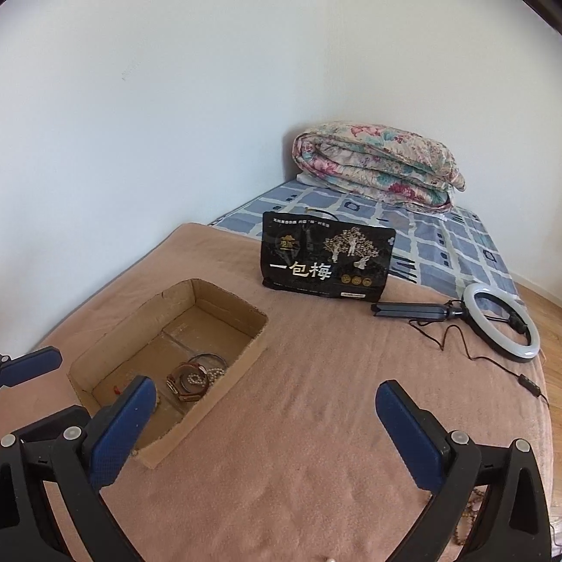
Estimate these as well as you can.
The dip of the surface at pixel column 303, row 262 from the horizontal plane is 73°.
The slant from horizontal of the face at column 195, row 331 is 2°.
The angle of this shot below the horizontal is 37°.
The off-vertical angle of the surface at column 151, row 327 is 14°.
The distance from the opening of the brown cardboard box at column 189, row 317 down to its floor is 5.6 cm.
